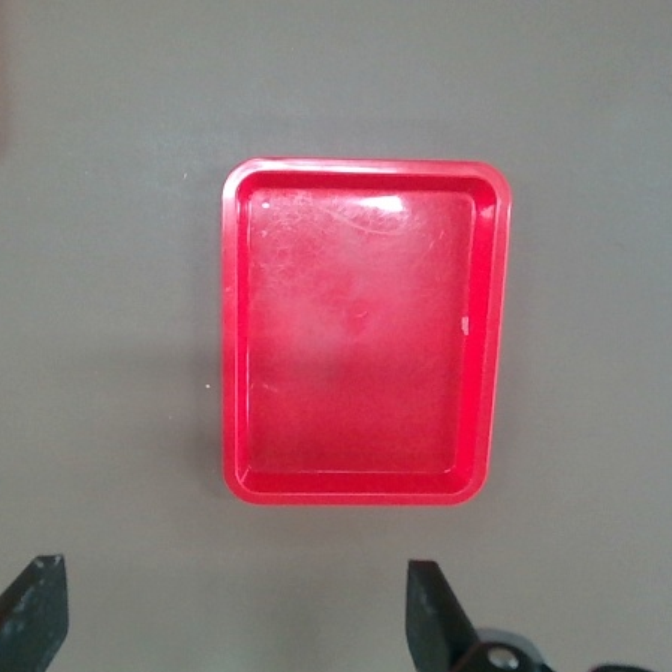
How broad is the plain red rectangular plastic tray, in inches? Round it. Answer in a sentence. It measures about 10 inches.
How far is the plain red rectangular plastic tray from me, looking through this camera, in inches? Round it. Answer in a sentence. Its depth is about 23 inches.
